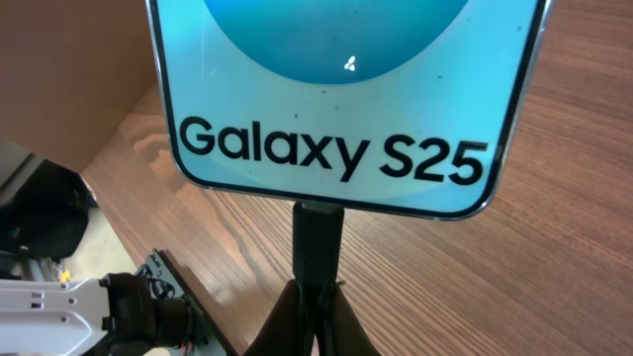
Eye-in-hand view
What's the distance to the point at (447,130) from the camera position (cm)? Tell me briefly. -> Approximately 6.0 cm.
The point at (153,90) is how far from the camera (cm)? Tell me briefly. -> About 79.7 cm.
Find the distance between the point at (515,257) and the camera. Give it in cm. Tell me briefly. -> About 34.5 cm.
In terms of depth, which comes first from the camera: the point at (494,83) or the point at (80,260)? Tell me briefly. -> Should be the point at (494,83).
